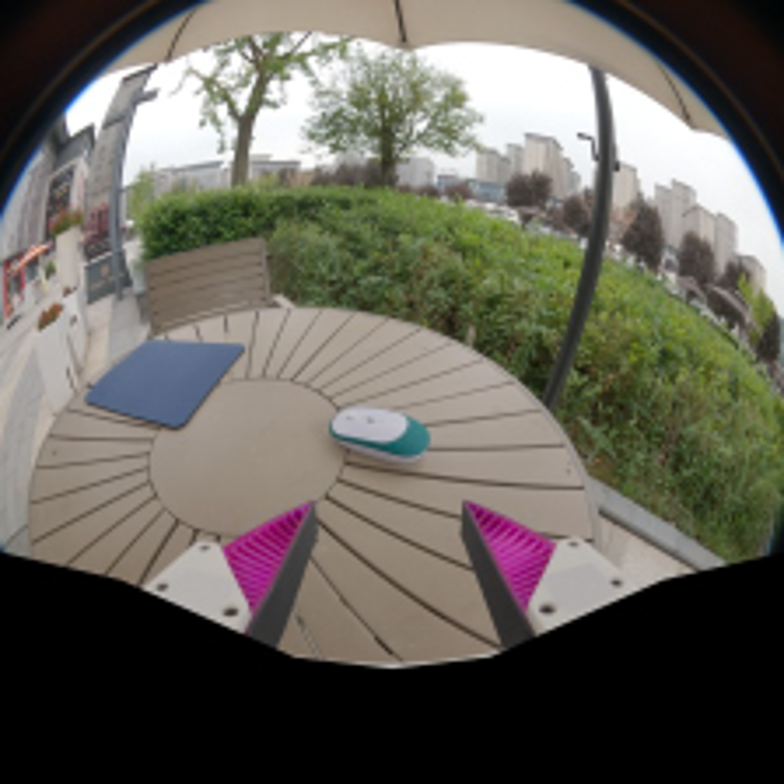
[request] The mouse vs the green hedge at (635, 411), which is nearer the lens?
[reply] The mouse.
[request] Can you estimate how long the mouse is (mm)?
[reply] Around 101 millimeters.
